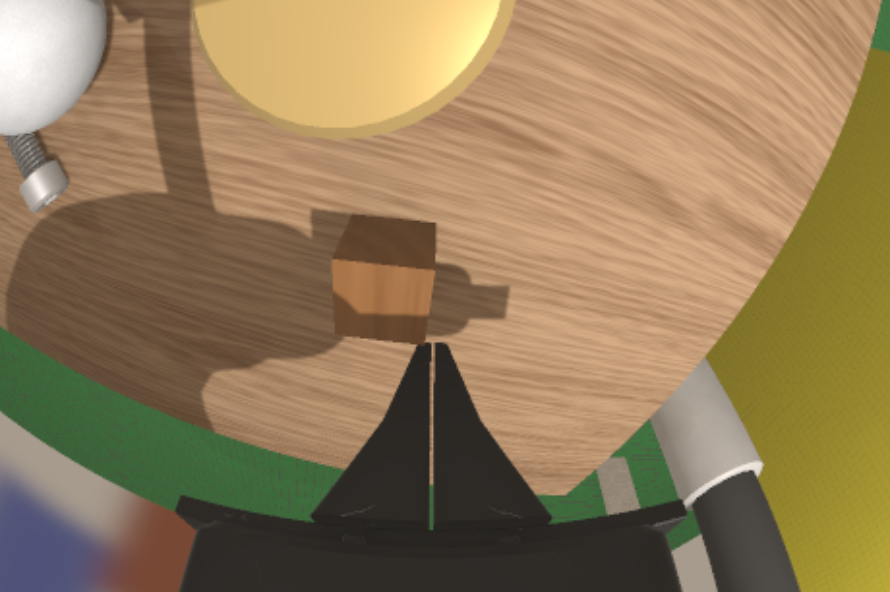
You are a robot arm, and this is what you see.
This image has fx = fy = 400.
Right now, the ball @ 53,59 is 16.3 centimeters from the gripper tips.
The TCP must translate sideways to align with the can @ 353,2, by 1.8 centimeters to the left.
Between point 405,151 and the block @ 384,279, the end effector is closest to the block @ 384,279.
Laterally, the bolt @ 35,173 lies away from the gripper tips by 17.8 centimeters to the left.
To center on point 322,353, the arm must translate left.
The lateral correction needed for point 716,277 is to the right.
